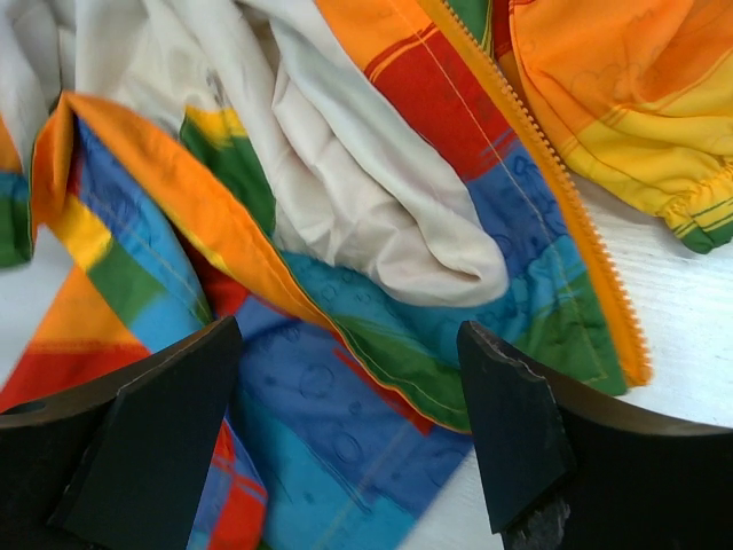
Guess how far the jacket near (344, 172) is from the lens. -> 19 centimetres
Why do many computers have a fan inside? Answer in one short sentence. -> The fan moves air to carry heat away from parts such as the processor.
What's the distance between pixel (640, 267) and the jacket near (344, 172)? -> 12 centimetres
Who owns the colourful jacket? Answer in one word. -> Unknown
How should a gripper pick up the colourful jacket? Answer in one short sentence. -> Pinch a raised fold of the fabric gently and lift slowly so it doesn't snag.
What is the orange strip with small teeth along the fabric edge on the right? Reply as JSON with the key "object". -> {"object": "zipper"}
